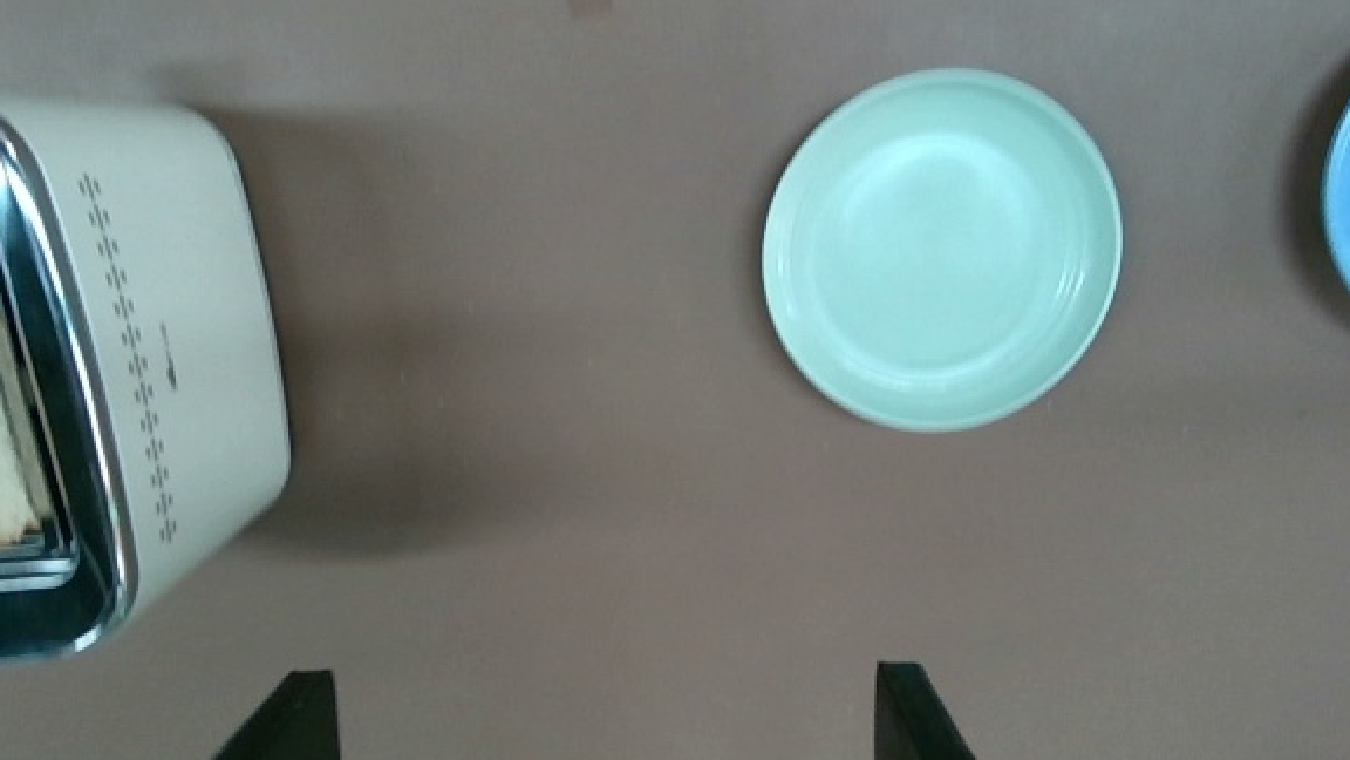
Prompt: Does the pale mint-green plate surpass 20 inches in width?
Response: No

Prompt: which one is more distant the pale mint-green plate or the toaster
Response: pale mint-green plate

